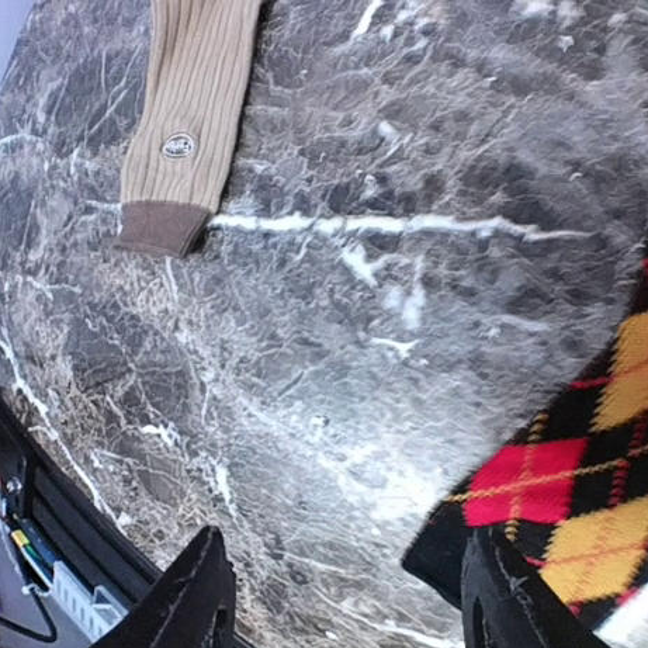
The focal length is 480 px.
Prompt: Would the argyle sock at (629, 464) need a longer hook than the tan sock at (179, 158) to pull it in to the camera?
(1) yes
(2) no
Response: (2)

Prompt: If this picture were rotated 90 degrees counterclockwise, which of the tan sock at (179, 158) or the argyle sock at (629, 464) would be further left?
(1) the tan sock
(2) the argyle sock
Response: (1)

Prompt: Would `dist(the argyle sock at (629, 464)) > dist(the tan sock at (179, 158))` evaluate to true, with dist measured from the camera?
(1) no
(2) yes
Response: (1)

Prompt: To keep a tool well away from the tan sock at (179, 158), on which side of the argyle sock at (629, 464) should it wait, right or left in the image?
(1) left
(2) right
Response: (2)

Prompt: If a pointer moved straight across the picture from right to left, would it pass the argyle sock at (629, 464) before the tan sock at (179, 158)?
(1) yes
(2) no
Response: (1)

